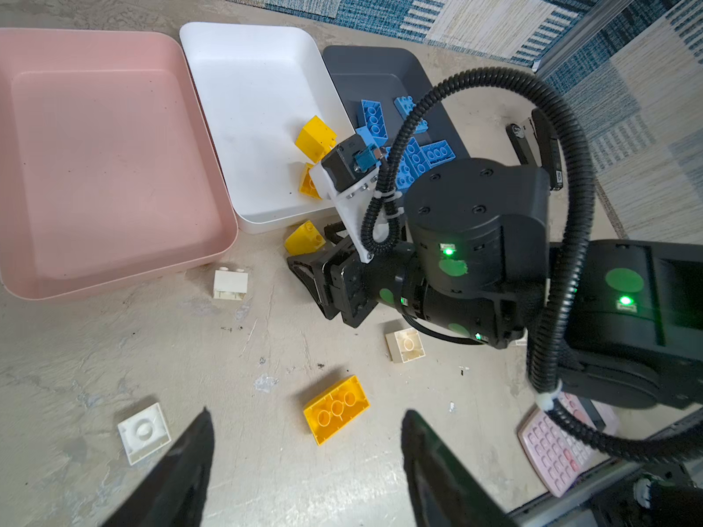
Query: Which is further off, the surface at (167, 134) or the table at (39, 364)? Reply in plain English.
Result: Probably the surface at (167, 134).
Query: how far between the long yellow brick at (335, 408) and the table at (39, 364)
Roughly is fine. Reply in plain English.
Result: I get 26cm.
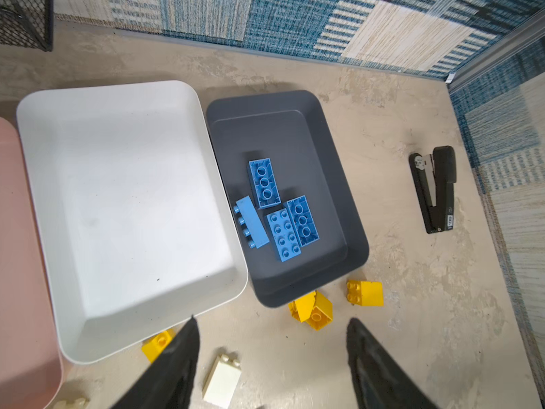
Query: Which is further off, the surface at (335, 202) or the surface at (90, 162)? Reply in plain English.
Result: Probably the surface at (335, 202).
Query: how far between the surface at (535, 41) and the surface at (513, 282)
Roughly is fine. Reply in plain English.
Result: I get 48cm.
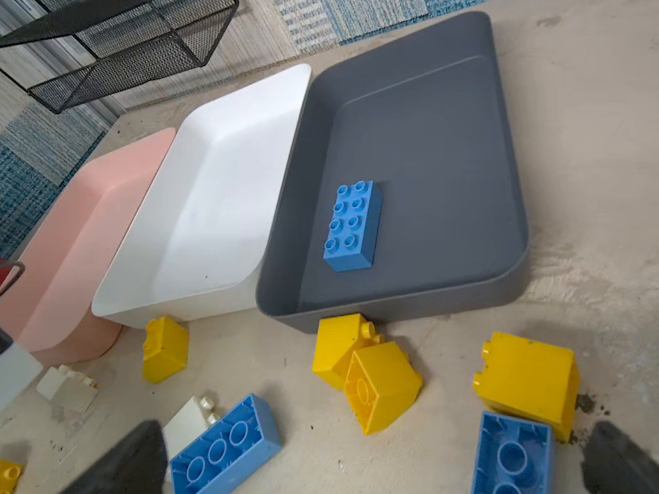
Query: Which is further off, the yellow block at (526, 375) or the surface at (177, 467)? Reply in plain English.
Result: Probably the surface at (177, 467).
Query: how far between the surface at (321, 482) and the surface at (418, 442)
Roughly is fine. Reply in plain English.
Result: I get 6cm.
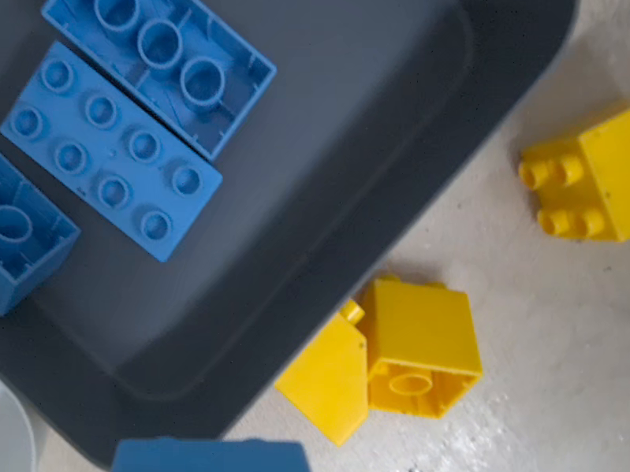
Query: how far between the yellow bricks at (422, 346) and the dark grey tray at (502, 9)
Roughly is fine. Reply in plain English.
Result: I get 10cm.
